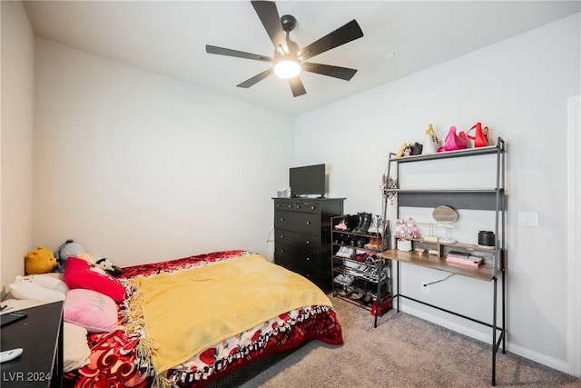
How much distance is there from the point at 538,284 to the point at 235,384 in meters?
2.56

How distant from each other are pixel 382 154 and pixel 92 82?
3.31 metres

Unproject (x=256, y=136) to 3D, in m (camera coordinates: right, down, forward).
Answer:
(-0.55, -0.92, 3.78)

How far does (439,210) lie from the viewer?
7.99 ft

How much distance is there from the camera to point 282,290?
196 cm

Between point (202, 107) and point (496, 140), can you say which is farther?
point (202, 107)

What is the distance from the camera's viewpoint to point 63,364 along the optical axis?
109cm

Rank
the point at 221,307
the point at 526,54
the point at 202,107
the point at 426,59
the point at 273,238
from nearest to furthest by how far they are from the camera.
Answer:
the point at 221,307, the point at 526,54, the point at 426,59, the point at 202,107, the point at 273,238

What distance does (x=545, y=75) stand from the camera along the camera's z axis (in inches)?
76.7

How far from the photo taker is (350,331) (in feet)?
7.79

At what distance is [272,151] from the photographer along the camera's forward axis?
13.1 feet

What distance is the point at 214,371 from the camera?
1472mm

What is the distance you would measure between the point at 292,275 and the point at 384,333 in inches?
42.8

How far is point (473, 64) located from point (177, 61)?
9.86ft

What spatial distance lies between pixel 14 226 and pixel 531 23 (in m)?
4.16

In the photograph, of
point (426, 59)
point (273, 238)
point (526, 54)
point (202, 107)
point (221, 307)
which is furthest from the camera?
point (273, 238)

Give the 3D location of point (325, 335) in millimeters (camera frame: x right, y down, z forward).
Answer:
(316, 1281, 2135)

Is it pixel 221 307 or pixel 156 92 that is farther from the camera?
pixel 156 92

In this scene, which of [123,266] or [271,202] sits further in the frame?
[271,202]

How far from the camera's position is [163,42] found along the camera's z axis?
2203 mm

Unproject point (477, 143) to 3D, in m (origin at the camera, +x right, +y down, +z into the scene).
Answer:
(1.69, -0.46, 2.13)

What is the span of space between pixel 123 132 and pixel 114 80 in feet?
1.79

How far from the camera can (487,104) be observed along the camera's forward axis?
2.22 meters
